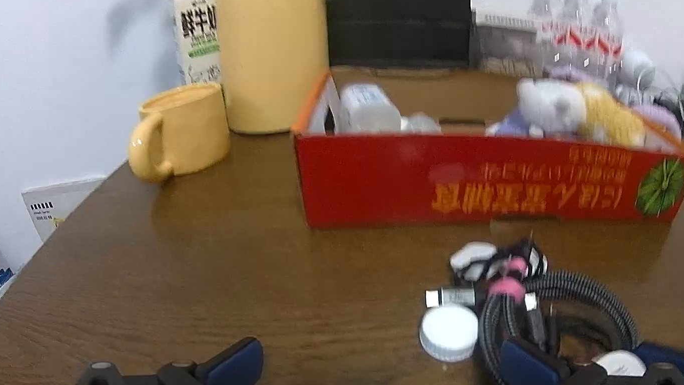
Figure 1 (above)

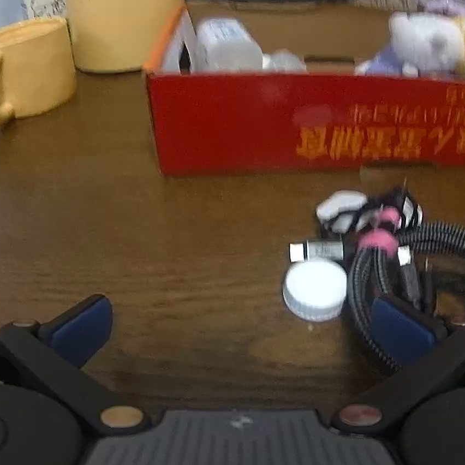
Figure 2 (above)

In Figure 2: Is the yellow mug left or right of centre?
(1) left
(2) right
(1)

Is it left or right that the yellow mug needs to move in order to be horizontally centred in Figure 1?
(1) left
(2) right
(2)

